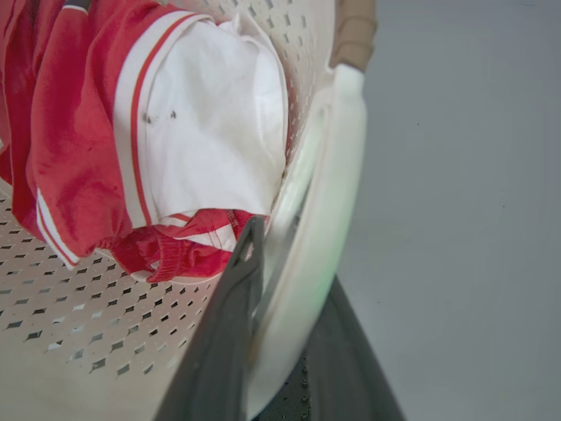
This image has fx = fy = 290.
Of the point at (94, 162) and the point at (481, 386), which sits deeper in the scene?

the point at (481, 386)

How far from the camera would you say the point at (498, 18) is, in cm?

36.1 centimeters

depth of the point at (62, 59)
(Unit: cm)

15.2 centimeters

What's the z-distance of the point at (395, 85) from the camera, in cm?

36.1 centimeters

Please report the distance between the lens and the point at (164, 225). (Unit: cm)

17.7 centimeters

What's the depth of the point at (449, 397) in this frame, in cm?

34.3 centimeters

